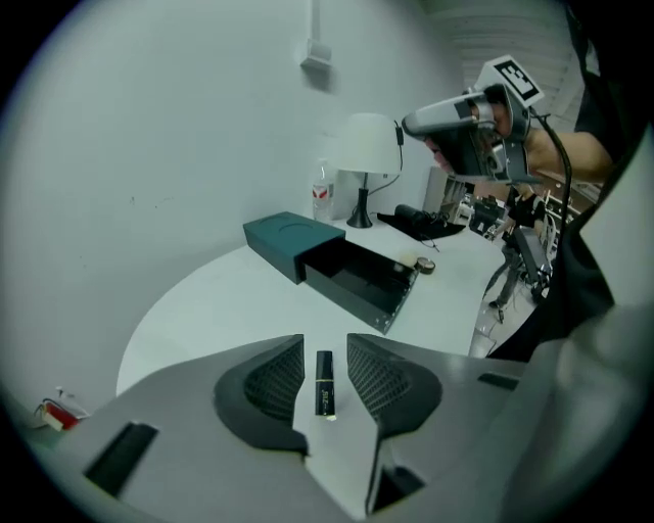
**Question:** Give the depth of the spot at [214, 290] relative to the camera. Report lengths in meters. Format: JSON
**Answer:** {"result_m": 0.290}

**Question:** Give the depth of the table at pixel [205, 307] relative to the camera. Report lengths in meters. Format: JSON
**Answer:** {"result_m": 0.251}

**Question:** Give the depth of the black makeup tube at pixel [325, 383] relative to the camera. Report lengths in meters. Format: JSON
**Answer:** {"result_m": 0.153}

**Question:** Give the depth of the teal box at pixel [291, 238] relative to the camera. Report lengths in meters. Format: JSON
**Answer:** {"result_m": 0.328}

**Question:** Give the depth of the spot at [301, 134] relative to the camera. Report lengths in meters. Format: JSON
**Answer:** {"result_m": 0.390}

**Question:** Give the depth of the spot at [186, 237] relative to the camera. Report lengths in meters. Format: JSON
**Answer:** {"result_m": 0.335}

